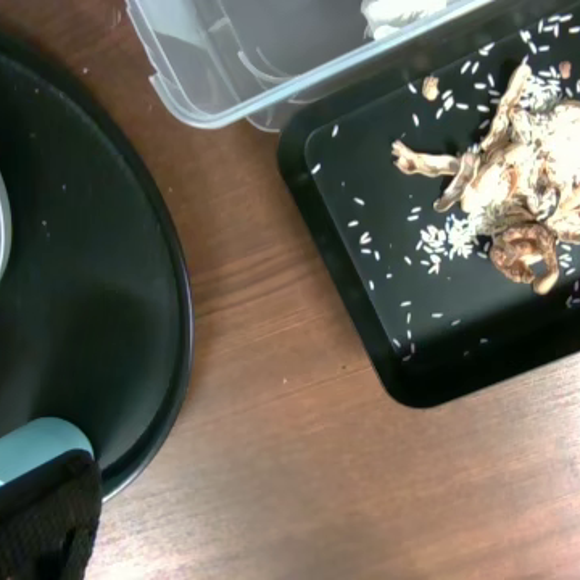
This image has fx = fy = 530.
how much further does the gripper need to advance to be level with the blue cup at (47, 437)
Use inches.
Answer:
8.1
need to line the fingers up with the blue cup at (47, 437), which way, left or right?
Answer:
left
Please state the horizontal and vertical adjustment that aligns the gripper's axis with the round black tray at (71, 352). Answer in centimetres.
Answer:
19.2 left, 11.9 down
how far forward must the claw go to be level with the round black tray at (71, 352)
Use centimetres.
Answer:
23.9
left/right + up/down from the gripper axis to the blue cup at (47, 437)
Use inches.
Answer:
8.0 left, 6.5 down
